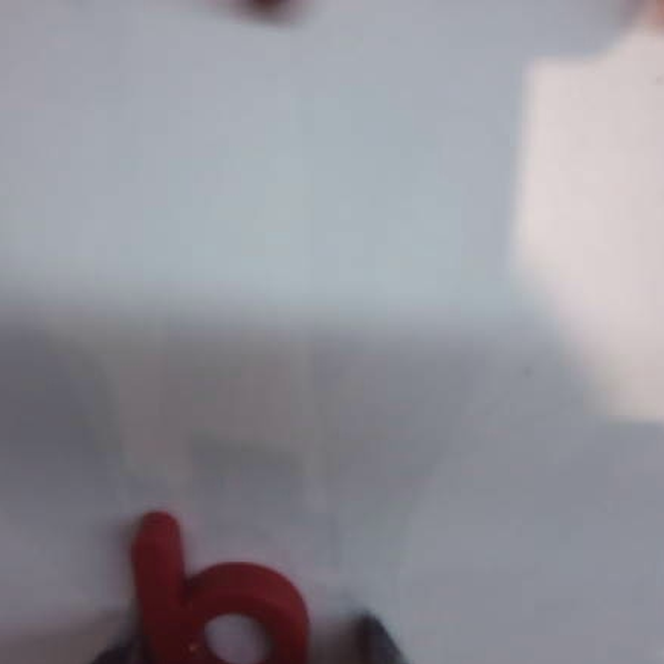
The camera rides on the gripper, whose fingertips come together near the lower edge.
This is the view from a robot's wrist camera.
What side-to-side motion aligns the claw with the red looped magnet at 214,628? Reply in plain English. With respect to the gripper tips, the lateral displacement of the red looped magnet at 214,628 is 0.6 cm to the left.
